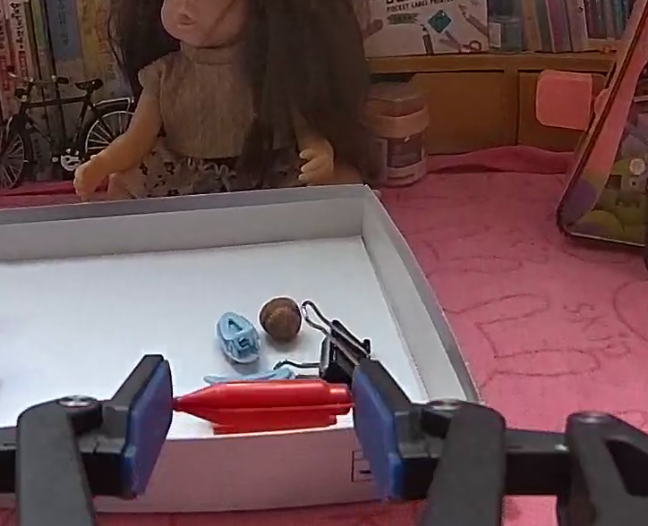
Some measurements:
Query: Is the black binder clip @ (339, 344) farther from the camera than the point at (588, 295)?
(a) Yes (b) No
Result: (b) No
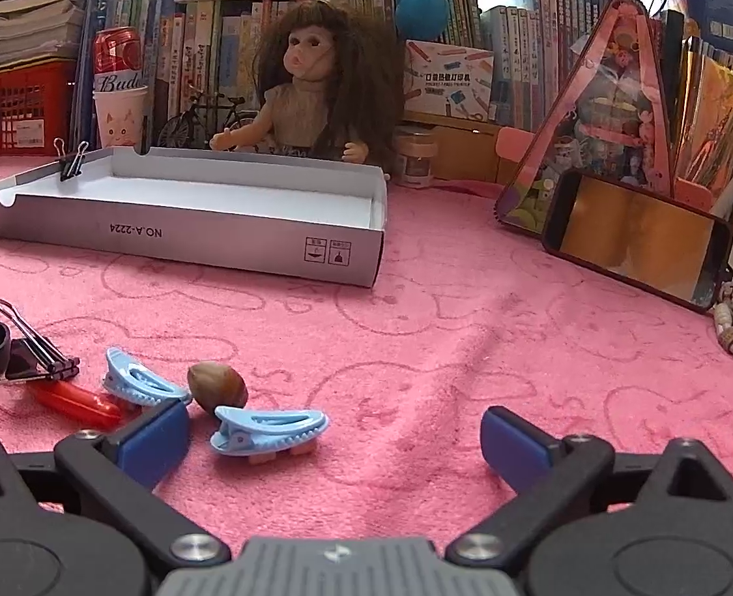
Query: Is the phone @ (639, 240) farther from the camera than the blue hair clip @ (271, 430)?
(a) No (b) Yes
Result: (b) Yes
